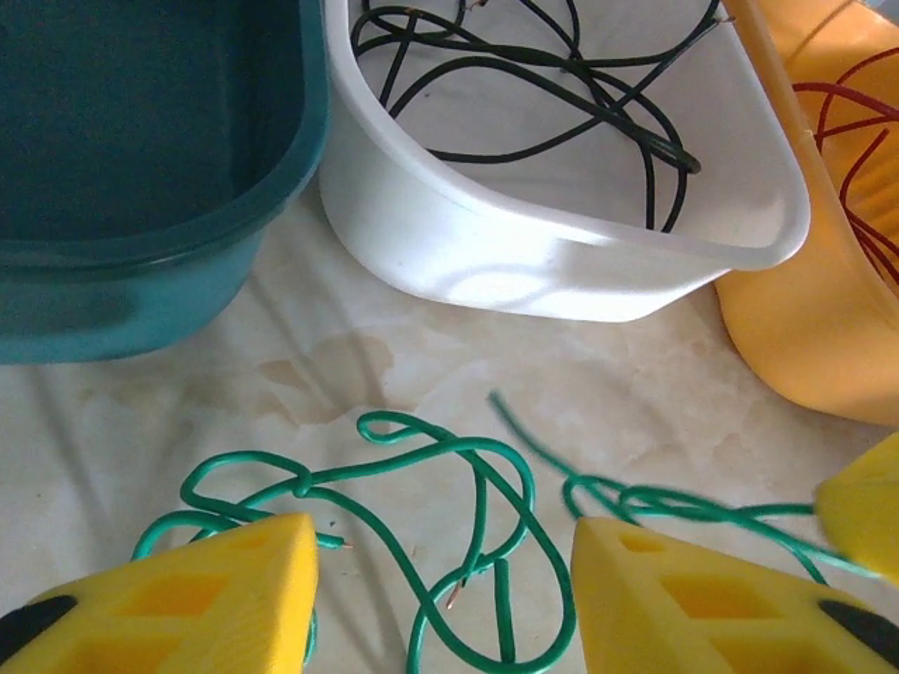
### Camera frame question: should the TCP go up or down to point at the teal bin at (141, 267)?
Up.

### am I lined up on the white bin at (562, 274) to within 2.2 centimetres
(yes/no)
No.

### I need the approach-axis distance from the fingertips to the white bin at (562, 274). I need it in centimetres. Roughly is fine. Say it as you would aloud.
Eight centimetres.

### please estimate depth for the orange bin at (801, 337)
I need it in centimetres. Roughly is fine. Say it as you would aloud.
Twenty centimetres.

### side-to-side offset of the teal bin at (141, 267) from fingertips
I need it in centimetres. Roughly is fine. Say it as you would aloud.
Left by five centimetres.

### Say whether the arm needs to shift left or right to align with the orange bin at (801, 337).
Right.

